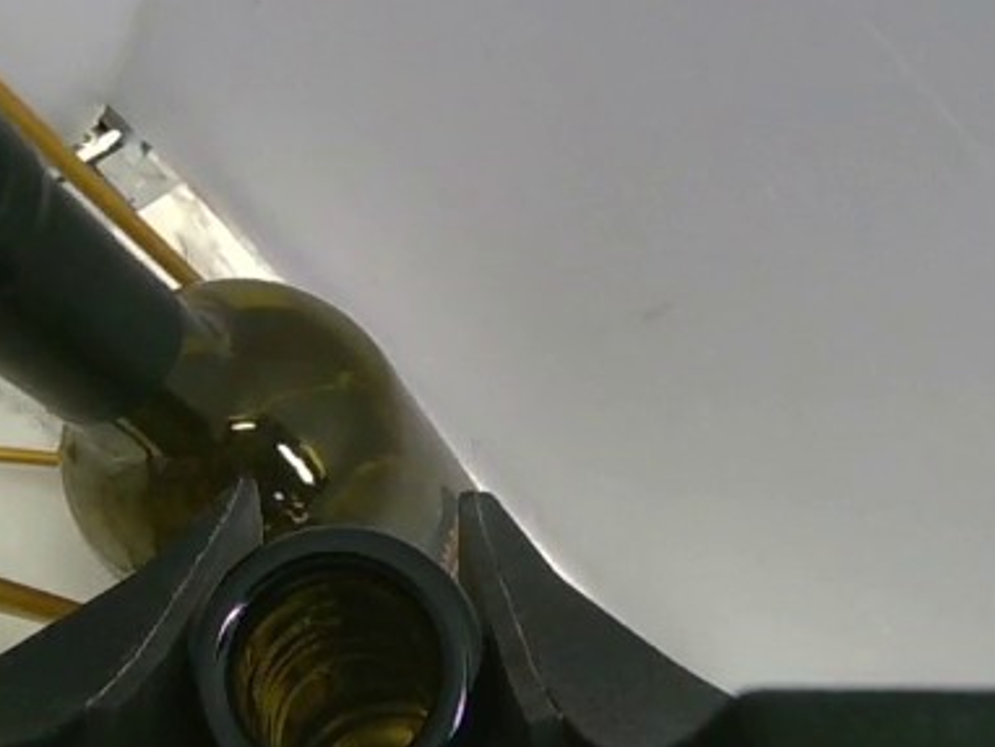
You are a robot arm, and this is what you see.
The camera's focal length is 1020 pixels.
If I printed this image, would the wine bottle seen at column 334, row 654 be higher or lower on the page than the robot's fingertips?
lower

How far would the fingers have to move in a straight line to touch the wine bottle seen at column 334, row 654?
3.2 cm

